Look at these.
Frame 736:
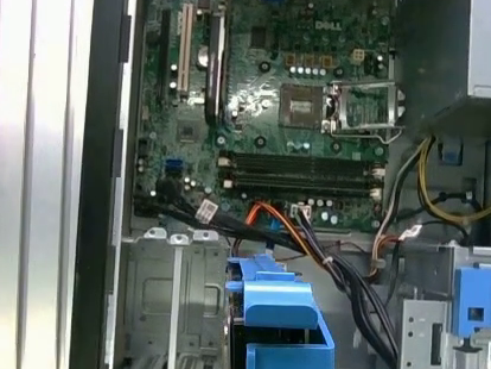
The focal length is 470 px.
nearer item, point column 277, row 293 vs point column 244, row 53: point column 277, row 293
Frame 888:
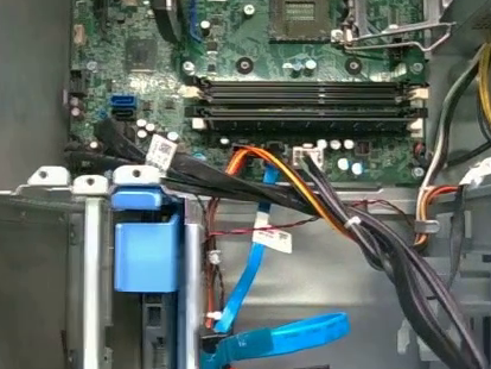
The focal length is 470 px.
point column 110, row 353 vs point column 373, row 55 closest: point column 110, row 353
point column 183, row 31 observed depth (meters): 0.31
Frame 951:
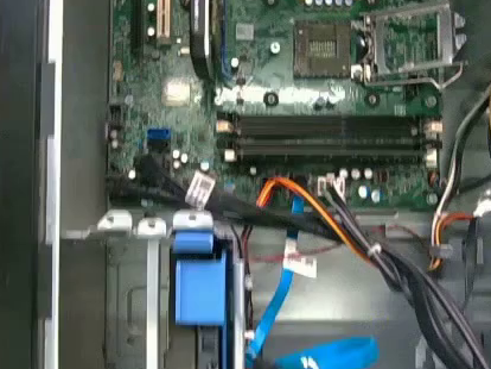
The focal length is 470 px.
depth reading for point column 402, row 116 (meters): 0.35
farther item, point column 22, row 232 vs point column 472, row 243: point column 472, row 243
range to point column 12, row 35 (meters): 0.20
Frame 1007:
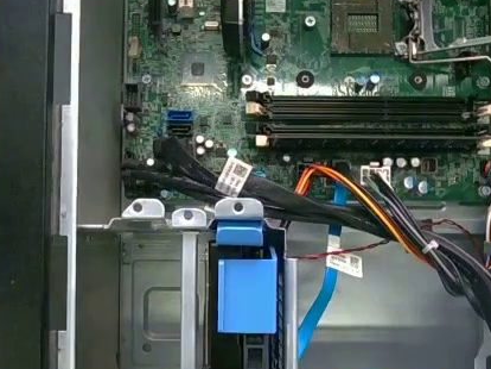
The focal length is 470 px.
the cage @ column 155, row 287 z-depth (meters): 0.32
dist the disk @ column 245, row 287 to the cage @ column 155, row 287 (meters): 0.17
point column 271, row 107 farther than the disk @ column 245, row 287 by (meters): 0.14
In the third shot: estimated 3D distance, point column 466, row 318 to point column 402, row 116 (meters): 0.16
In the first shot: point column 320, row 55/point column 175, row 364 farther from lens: point column 320, row 55
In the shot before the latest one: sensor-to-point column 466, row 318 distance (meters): 0.25
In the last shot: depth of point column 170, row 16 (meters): 0.32
